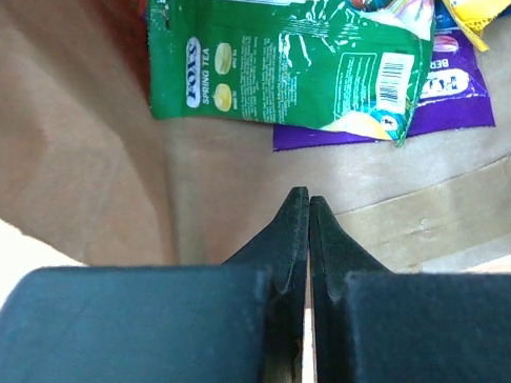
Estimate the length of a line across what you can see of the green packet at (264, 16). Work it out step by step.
True size ≈ 16.5 cm
Edges: (149, 14), (432, 19)
Size in the image = √((432 - 149)² + (19 - 14)²) = 283 px
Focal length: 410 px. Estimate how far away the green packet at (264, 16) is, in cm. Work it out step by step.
Depth = focal length × true size / size in the image = 410 × 16.5 / 283 = 23.9 cm
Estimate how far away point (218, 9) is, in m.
0.23
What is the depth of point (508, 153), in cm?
23.4
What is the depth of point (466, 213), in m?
0.23
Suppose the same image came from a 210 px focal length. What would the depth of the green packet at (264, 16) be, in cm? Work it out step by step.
Depth = focal length × true size / size in the image = 210 × 16.5 / 283 = 12.2 cm
